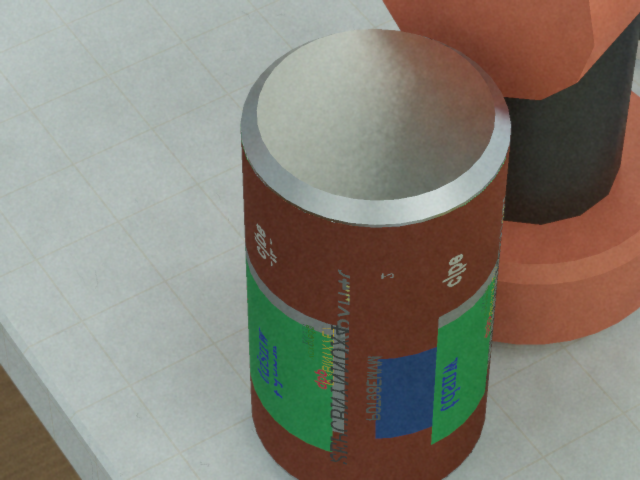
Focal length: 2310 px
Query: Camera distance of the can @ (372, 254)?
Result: approximately 0.550 m
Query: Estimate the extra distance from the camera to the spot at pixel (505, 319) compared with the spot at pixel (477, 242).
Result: approximately 0.092 m
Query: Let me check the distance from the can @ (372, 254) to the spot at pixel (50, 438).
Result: approximately 1.038 m
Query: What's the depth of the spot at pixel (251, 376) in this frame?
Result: approximately 0.630 m
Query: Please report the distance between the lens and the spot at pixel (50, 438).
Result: approximately 1.561 m
